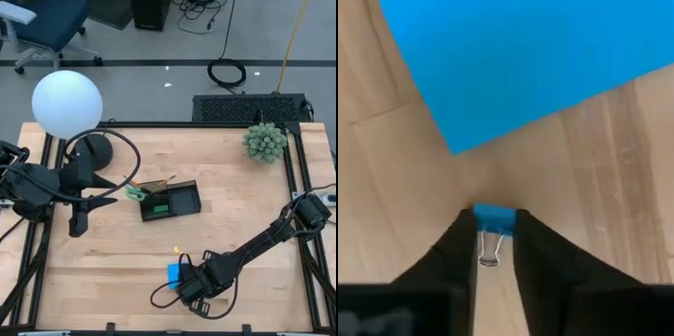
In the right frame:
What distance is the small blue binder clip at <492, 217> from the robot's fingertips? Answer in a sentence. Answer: The small blue binder clip at <492, 217> sits 0.8 cm from the gripper's fingertips.
